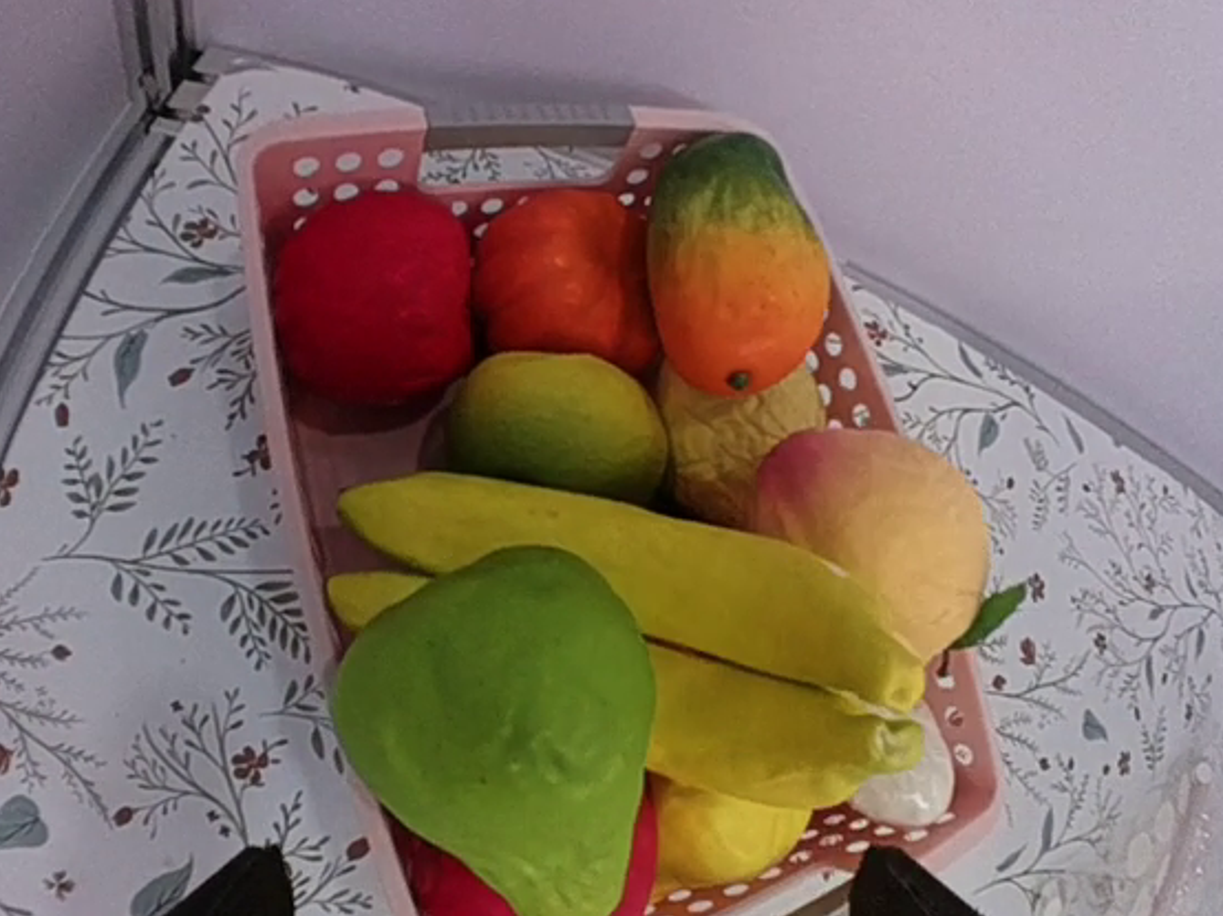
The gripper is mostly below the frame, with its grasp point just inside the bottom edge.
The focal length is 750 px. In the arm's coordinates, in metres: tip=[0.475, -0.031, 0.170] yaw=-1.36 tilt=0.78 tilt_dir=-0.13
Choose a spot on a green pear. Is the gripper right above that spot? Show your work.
Green pear: at (500, 709)
Where the gripper would land: (493, 841)
Offset right in the image ≈ -0.002 m
Offset up in the image ≈ 0.027 m
Image right, in the arm's axes = (cos(yaw), sin(yaw)) = (cos(-1.36), sin(-1.36)) = (0.209, -0.978)
Image up, in the arm's axes = (-sin(yaw), cos(yaw)) = (0.978, 0.209)
Move = offset right * image right + offset up * image up = -0.002 * (0.209, -0.978) + 0.027 * (0.978, 0.209) = (0.026, 0.008) m
Target = tip + move = (0.475, -0.031) + (0.026, 0.008) = (0.501, -0.023) m
Distance to move = sqrt(0.026^2 + 0.008^2) = 0.027 m
Lined up (within 0.02 m)? 0.027 >= 0.02, so no
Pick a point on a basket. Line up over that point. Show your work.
Basket: at (312, 157)
Where the gripper would land: (493, 841)
Offset right in the image ≈ -0.058 m
Offset up in the image ≈ 0.198 m
Image right, in the arm's axes = (cos(yaw), sin(yaw)) = (cos(-1.36), sin(-1.36)) = (0.209, -0.978)
Image up, in the arm's axes = (-sin(yaw), cos(yaw)) = (0.978, 0.209)
Move = offset right * image right + offset up * image up = -0.058 * (0.209, -0.978) + 0.198 * (0.978, 0.209) = (0.182, 0.098) m
Target = tip + move = (0.475, -0.031) + (0.182, 0.098) = (0.657, 0.067) m
Distance to move = sqrt(0.182^2 + 0.098^2) = 0.207 m
Lined up before moving (within 0.02 m)? 0.207 >= 0.02, so no
